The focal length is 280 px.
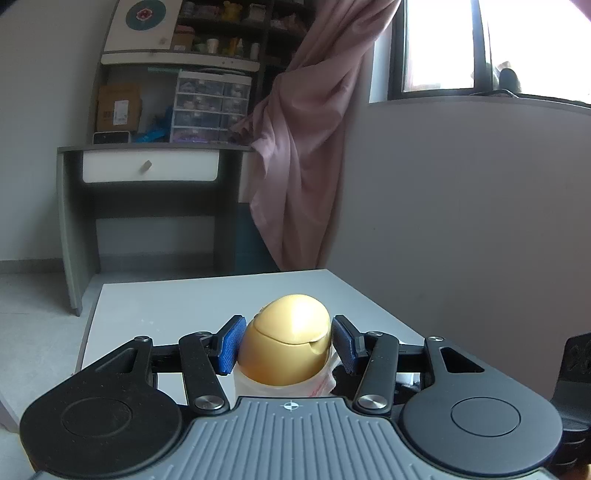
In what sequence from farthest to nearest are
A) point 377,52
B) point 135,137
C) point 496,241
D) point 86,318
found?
1. point 135,137
2. point 86,318
3. point 377,52
4. point 496,241

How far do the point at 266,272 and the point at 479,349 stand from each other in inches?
38.99

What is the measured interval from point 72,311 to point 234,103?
1377mm

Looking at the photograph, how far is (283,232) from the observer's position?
1.29 m

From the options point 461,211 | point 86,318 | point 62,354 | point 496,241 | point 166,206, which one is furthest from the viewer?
point 166,206

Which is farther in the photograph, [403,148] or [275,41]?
[275,41]

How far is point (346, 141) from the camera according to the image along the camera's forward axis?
1146 millimetres

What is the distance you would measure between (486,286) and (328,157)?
0.86 m

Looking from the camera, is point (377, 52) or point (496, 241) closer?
point (496, 241)

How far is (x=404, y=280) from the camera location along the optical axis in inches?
36.54

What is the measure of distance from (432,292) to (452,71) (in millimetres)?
843

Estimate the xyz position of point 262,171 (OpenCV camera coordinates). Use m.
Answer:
(-0.127, -0.376, 1.131)

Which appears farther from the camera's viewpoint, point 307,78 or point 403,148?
point 307,78

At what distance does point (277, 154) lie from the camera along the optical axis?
1145 mm

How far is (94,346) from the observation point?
0.27m

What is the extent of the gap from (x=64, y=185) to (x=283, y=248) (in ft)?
3.48

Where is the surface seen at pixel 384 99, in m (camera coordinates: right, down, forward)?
(0.403, -0.709, 1.024)

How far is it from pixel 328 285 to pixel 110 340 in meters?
0.38

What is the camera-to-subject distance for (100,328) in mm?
302

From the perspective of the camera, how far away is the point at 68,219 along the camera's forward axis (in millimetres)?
928

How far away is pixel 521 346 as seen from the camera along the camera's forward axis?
1.767 feet

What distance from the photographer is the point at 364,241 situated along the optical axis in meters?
1.10

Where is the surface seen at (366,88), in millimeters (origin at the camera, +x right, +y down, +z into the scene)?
(319, -741, 997)
